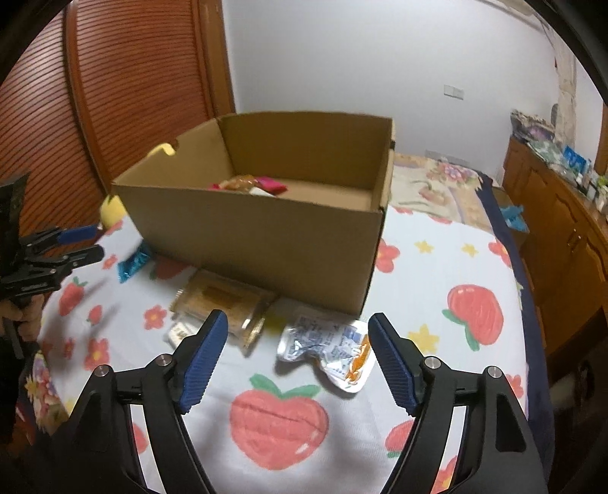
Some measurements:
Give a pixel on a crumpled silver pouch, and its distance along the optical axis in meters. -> (326, 348), 0.17 metres
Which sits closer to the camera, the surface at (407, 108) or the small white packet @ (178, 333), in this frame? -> The small white packet @ (178, 333).
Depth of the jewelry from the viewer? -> I don't see any jewelry in this image.
